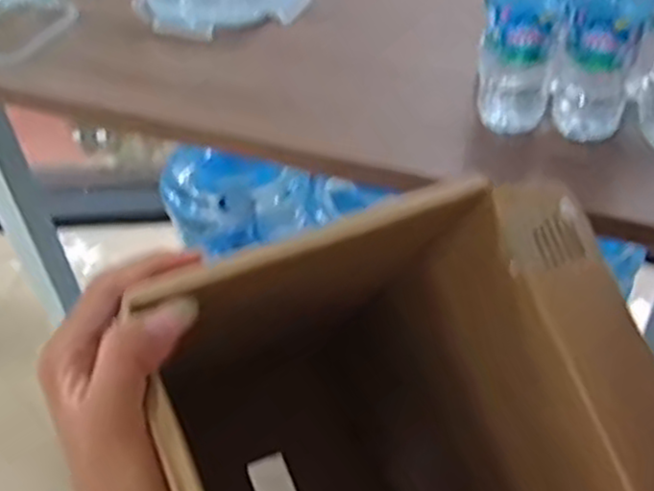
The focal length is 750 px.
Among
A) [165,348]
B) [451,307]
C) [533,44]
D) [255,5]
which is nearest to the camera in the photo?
[165,348]

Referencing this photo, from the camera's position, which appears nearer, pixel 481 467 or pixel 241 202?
pixel 481 467

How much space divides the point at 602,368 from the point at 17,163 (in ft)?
2.965

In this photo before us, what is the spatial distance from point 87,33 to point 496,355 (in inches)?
25.39

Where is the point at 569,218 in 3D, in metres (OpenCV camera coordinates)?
(0.120, -0.012, 0.371)

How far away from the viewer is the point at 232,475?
0.618 m

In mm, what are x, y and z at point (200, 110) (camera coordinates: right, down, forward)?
(-119, -122, 730)

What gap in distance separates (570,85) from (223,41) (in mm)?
360

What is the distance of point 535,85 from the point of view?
2.264ft

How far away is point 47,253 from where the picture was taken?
111.5cm

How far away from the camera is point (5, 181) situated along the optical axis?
1037mm

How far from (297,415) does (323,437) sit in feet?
0.101

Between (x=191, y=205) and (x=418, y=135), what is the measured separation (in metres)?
0.647

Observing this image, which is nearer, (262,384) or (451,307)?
(451,307)

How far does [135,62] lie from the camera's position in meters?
0.810

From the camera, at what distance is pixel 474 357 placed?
1.369ft

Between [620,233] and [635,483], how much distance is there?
0.322 meters

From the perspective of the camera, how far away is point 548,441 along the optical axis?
1.189 ft

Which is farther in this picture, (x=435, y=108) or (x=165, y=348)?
(x=435, y=108)

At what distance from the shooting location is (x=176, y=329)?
0.288 metres

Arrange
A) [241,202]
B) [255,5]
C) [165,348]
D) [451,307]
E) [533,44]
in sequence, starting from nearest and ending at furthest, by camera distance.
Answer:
[165,348], [451,307], [533,44], [255,5], [241,202]

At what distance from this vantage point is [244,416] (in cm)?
63.6

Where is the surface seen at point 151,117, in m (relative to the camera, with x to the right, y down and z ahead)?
(-0.165, -0.117, 0.733)
